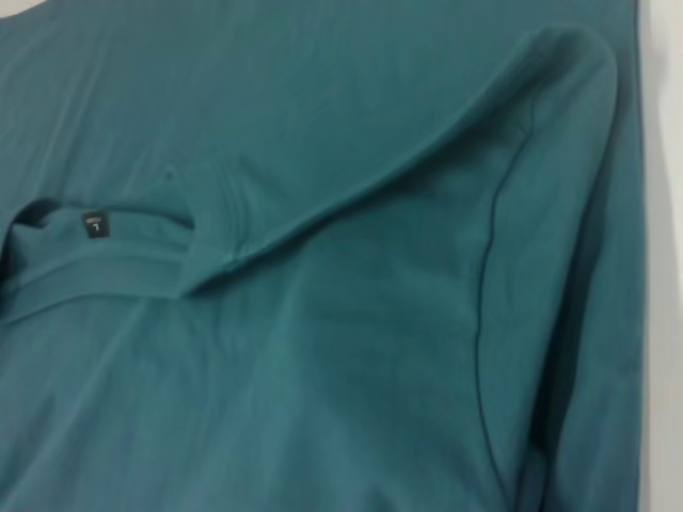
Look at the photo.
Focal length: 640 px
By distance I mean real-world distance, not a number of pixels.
Find the distance between the point at (412, 291) and the point at (473, 292). Roughly 2.5 cm in a straight line.
Can you tell if the point at (385, 139) is more than 13 cm away from the camera? (Y/N) Y.
camera to the point at (354, 98) distance pls Looks like 32.5 cm.
From the camera's point of view, which is nearer: the point at (40, 430) or the point at (412, 291)? the point at (412, 291)
What is the distance between the camera and the point at (177, 419)? Approximately 28.8 cm.
Say which is nearer to the lens: the point at (224, 237) or the point at (473, 292). The point at (473, 292) sits closer.
Let me check the distance from the point at (354, 98) to the point at (385, 139). About 3.5 cm apart.
